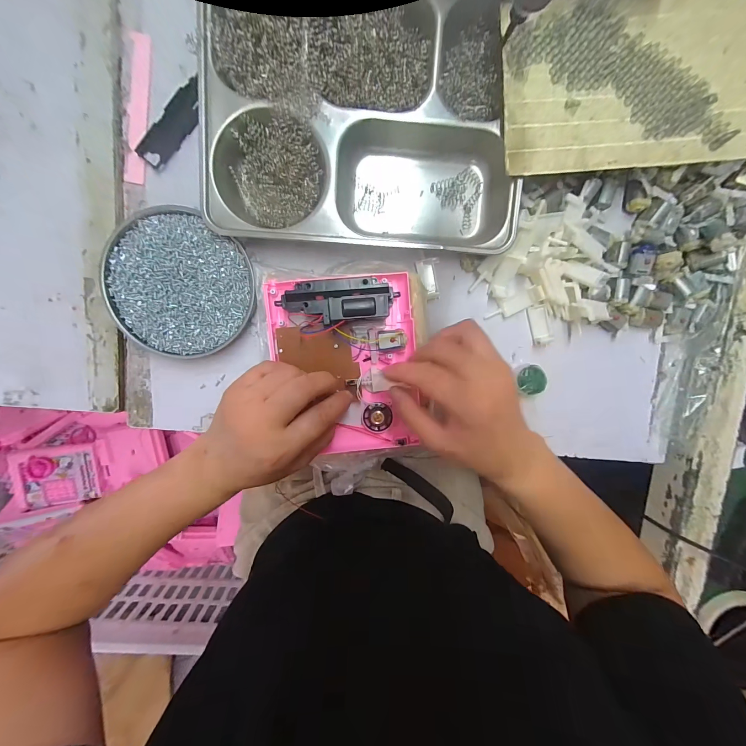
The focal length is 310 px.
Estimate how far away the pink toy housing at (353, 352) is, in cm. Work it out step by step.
Edges: (344, 275), (344, 453)
Actual size ≈ 16.1 cm
Apparent size = 453 - 275 = 178 px
Depth = focal length * actual size / apparent size = 310 * 16.1 / 178 = 28.0 cm
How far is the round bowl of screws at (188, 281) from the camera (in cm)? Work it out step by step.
Edges: (101, 281), (255, 281)
Actual size ≈ 14.7 cm
Apparent size = 255 - 101 = 154 px
Depth = focal length * actual size / apparent size = 310 * 14.7 / 154 = 29.6 cm
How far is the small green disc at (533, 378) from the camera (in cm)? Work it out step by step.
Edges: (532, 364), (532, 396)
Actual size ≈ 3.4 cm
Apparent size = 396 - 364 = 32 px
Depth = focal length * actual size / apparent size = 310 * 3.4 / 32 = 32.9 cm
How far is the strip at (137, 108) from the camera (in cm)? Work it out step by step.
Edges: (142, 33), (133, 184)
Actual size ≈ 13.8 cm
Apparent size = sqrt((142 - 133)^2 + (184 - 33)^2) = 151 px
Depth = focal length * actual size / apparent size = 310 * 13.8 / 151 = 28.3 cm
